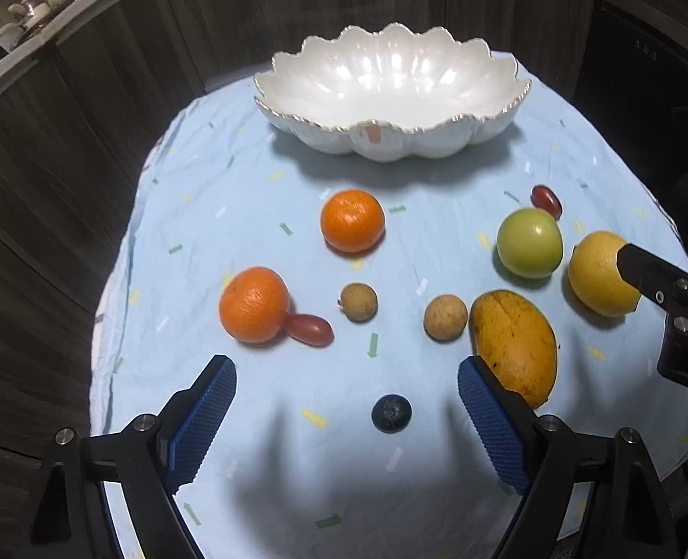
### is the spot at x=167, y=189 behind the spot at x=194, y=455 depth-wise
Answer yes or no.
Yes.

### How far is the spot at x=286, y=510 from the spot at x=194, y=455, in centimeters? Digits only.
10.3

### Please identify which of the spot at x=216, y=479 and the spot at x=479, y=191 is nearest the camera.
spot at x=216, y=479

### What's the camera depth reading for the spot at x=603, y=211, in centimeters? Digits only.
20.9

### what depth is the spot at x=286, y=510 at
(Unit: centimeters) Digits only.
13.8

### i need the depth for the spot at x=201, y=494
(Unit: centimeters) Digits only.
14.4

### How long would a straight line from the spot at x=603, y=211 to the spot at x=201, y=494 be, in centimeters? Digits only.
38.0

